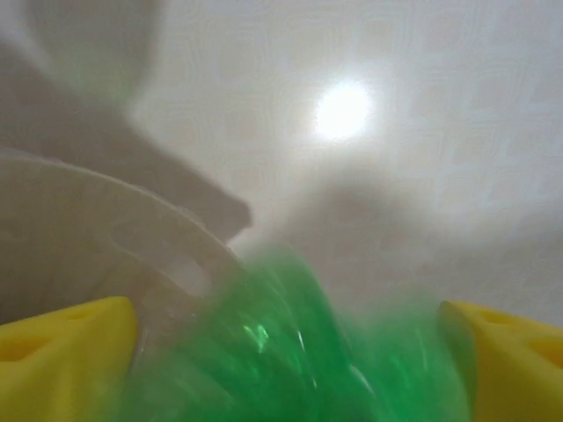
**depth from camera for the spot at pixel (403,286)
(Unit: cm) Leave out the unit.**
39

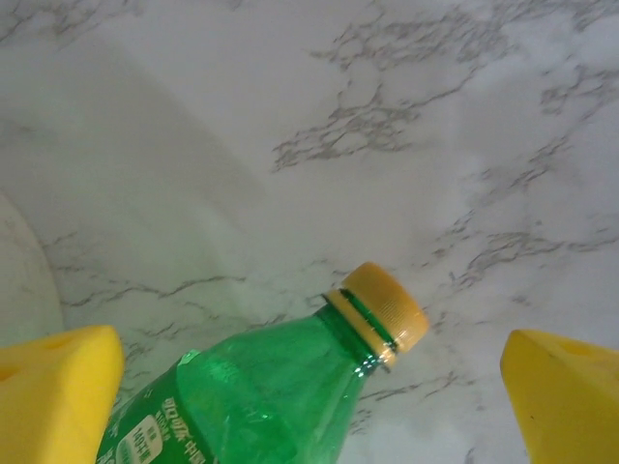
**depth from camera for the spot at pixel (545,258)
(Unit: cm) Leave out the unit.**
15

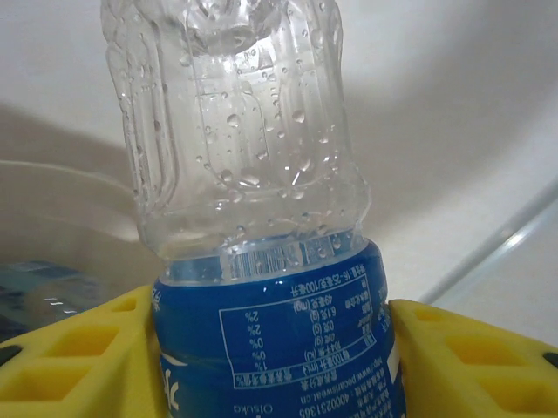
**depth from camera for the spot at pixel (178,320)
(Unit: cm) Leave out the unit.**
7

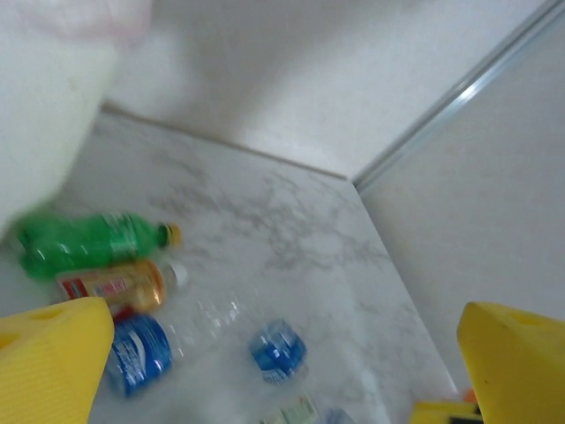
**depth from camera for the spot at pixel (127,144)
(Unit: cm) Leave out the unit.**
52

